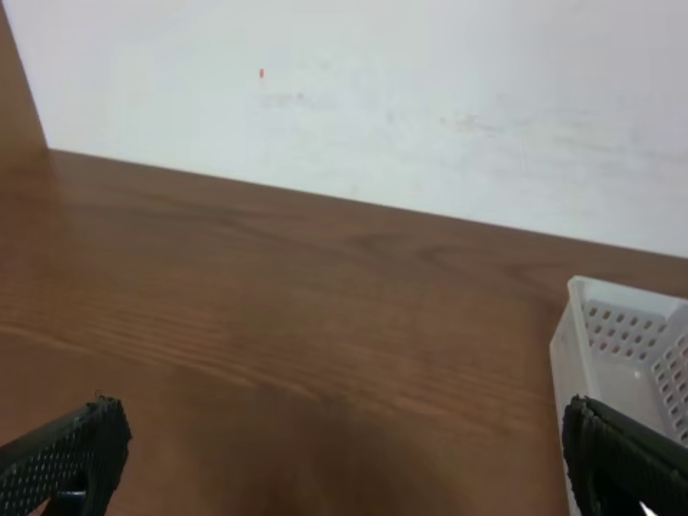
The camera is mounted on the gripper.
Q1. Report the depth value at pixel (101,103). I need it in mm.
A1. 663 millimeters or so.

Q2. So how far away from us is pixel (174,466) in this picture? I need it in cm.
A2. Close to 36.6 centimeters.

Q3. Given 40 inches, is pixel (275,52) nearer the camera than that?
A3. yes

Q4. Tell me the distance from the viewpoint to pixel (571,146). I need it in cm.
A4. Approximately 59.9 centimeters.

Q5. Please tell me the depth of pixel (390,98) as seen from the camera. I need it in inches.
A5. 23.5 inches or so.

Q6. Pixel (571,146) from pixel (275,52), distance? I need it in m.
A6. Roughly 0.396 meters.

